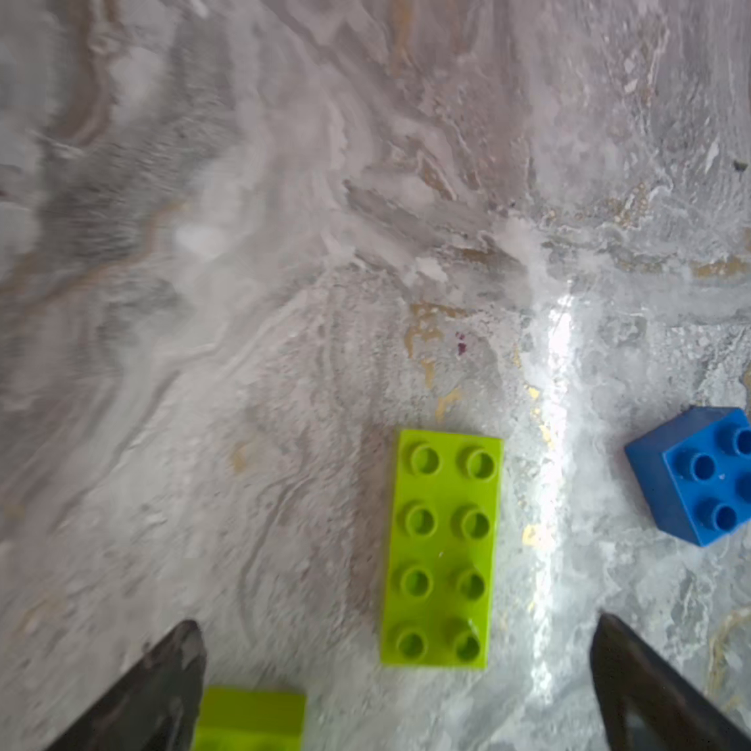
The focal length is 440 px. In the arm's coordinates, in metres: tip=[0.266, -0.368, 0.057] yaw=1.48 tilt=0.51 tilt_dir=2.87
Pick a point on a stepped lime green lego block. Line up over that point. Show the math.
Stepped lime green lego block: at (436, 609)
Spot straight below the gripper: (387, 577)
Error right in the picture ~ 0.014 m
Error up in the picture ~ -0.010 m
Picture right, in the arm's axes = (cos(yaw), sin(yaw)) = (cos(1.48), sin(1.48)) = (0.091, 0.996)
Picture up, in the arm's axes = (-sin(yaw), cos(yaw)) = (-0.996, 0.091)
Move = error right * picture right + error up * picture up = 0.014 * (0.091, 0.996) + (-0.010) * (-0.996, 0.091) = (0.011, 0.013) m
New position = tip + move = (0.266, -0.368) + (0.011, 0.013) = (0.277, -0.355) m
Length of the move = sqrt(0.011**2 + 0.013**2) = 0.017 m
Lined up before moving (within 0.02 m)? 0.017 < 0.02, so yes
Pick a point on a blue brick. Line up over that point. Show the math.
Blue brick: at (700, 467)
Spot straight below the gripper: (387, 577)
Error right in the picture ~ 0.098 m
Error up in the picture ~ 0.028 m
Picture right, in the arm's axes = (cos(yaw), sin(yaw)) = (cos(1.48), sin(1.48)) = (0.091, 0.996)
Picture up, in the arm's axes = (-sin(yaw), cos(yaw)) = (-0.996, 0.091)
Move = error right * picture right + error up * picture up = 0.098 * (0.091, 0.996) + 0.028 * (-0.996, 0.091) = (-0.019, 0.100) m
New position = tip + move = (0.266, -0.368) + (-0.019, 0.100) = (0.247, -0.268) m
Length of the move = sqrt((-0.019)**2 + 0.100**2) = 0.102 m
Lined up before moving (within 0.02 m)? 0.102 >= 0.02, so no
